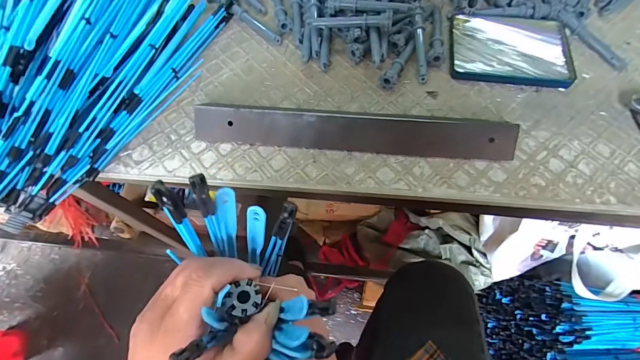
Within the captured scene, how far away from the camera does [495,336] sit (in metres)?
0.78

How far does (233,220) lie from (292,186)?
0.10 metres

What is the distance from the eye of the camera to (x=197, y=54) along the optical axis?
0.38 m

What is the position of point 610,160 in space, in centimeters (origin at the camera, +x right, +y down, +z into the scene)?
(28.2, -1.8, 31.0)

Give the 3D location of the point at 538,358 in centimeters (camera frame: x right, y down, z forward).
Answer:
(42.9, 35.2, 62.8)

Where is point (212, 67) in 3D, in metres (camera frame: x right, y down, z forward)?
(-0.128, -0.133, 0.378)

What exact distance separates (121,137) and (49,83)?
2.73 inches

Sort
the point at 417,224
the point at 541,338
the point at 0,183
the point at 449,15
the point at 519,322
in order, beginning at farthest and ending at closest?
1. the point at 417,224
2. the point at 519,322
3. the point at 541,338
4. the point at 449,15
5. the point at 0,183

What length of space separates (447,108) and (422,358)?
31.4 centimetres

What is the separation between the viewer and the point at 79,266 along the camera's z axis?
1.09 metres

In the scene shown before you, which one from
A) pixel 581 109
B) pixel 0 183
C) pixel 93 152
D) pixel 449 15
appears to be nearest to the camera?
pixel 0 183

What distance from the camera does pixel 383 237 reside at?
36.70 inches

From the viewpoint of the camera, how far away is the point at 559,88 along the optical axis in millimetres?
347

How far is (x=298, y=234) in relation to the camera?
41.72 inches

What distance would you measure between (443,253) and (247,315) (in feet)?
2.59

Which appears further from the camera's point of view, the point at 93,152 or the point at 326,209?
the point at 326,209

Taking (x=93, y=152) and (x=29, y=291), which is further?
(x=29, y=291)

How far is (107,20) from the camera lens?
31.4cm

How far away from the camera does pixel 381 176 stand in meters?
0.31

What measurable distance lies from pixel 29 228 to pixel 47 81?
0.96 meters

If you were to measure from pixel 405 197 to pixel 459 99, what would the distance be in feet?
0.43

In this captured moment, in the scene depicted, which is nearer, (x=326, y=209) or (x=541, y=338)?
(x=541, y=338)

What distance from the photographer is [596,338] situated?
0.56m
